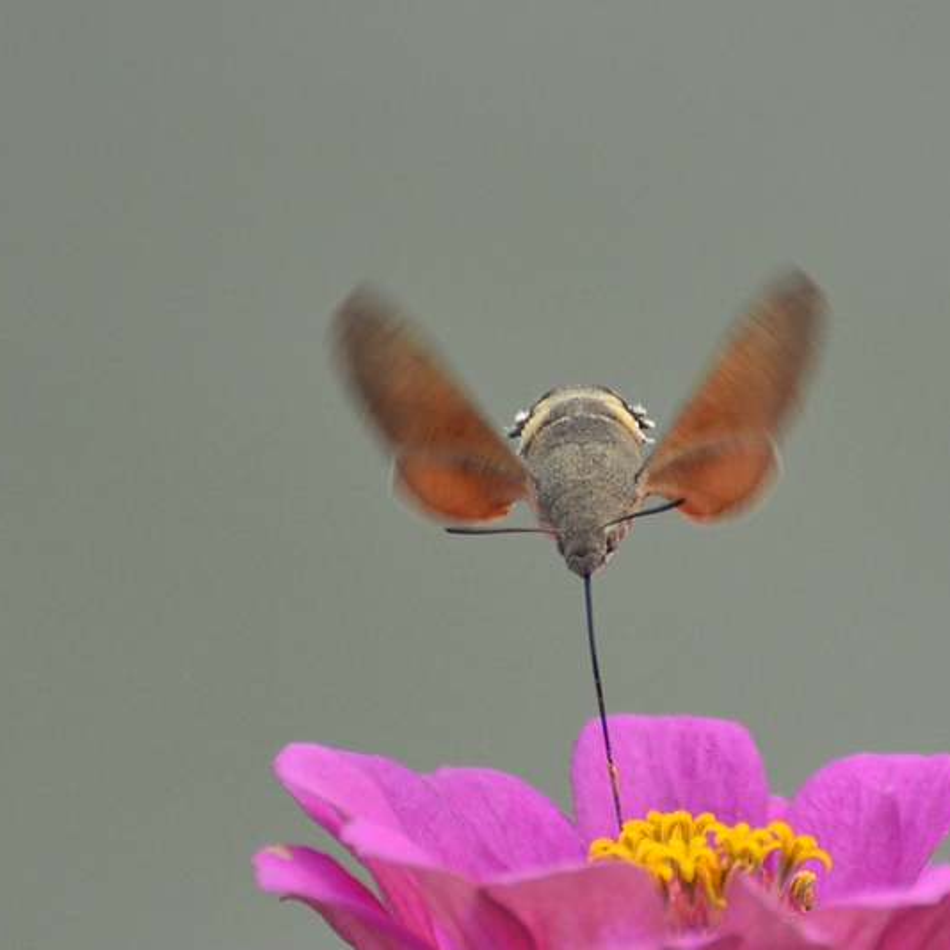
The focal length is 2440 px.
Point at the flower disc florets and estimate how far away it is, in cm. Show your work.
Position in the image: (714, 861)
Edges: (591, 849), (826, 869)
Span in the image = sqrt((826 - 591)**2 + (869 - 849)**2) = 236 px
Physical span ~ 2.0 cm
Distance = focal length * physical span / span in the image = 2440 * 2.0 / 236 = 20.7 cm
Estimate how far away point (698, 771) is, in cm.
22.4
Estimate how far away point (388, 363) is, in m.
0.20
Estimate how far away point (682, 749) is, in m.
0.23
